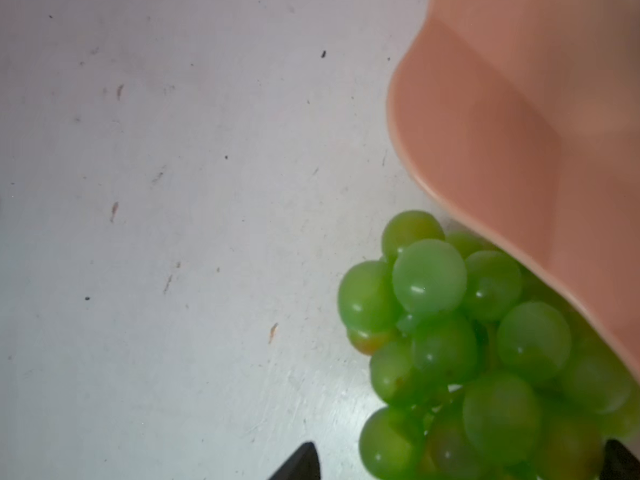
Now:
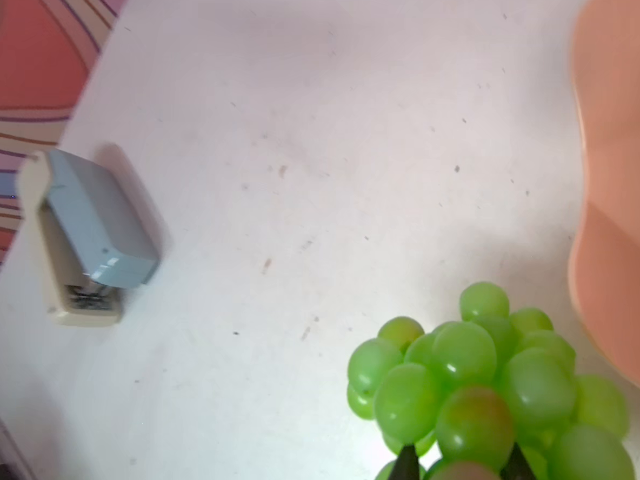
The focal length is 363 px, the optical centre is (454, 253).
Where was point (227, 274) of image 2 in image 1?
[68, 229]
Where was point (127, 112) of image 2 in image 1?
out of view
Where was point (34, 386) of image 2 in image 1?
out of view
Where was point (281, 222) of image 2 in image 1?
[125, 156]
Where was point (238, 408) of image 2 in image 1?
[101, 386]
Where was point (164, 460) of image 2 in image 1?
[23, 460]
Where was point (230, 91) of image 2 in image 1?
[45, 2]
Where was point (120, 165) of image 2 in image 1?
out of view
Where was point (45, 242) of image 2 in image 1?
out of view
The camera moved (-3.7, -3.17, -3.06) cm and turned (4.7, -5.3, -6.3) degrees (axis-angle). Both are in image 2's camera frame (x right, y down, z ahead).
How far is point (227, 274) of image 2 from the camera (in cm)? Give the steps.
Match in image 1: (68, 229)
Lens distortion: small
Without the rotation = (68, 229) rotated by (-4.7, 5.3, 6.3) degrees = (138, 223)
Parallax in x = 138 − 227 = -89 px
Pixels from centre = 138 − 454 = -316 px
Depth = (focal length × move right − pixels from centre × move ahead) ÷ parallax = (363 × (-3.7) − (-316) × (-3.06)) ÷ (-89) = (-1343.1 − 966.96) ÷ (-89) = -2310.06 ÷ (-89) = 26.0 cm
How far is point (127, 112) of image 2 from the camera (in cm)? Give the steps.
Match in image 1: out of view, so can't triangulate
Depth ≈ 34.0 cm
